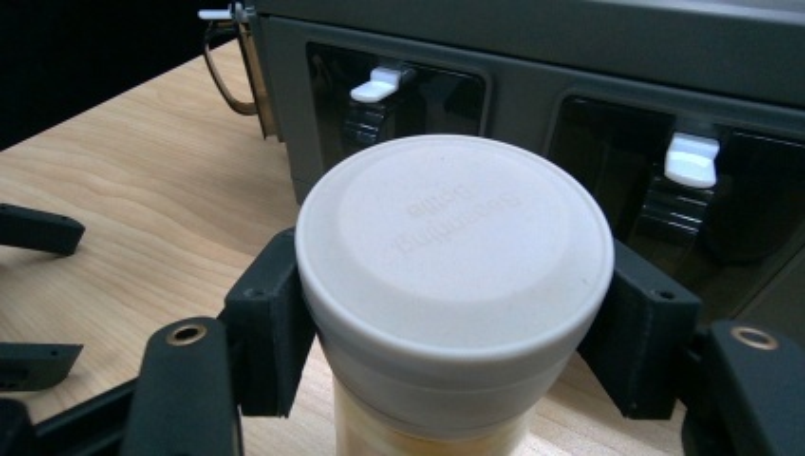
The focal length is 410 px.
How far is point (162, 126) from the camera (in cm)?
35.4
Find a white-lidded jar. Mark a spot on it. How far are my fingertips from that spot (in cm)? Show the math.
Where the fingertips would meet: at (435, 252), depth ≈ 11.2 cm
White-lidded jar: at (454, 238), depth ≈ 7.0 cm
Forward = object depth - fingertip depth = 7.0 - 11.2 = -4.2 cm
Right of the fingertips ≈ 0.0 cm
Down from the fingertips ≈ -0.5 cm
Total distance = √(forward² + right² + down²) = √((-4.2)² + 0.0² + (-0.5)²) = 4.2 cm
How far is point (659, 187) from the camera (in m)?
0.121
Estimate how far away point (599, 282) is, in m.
0.065
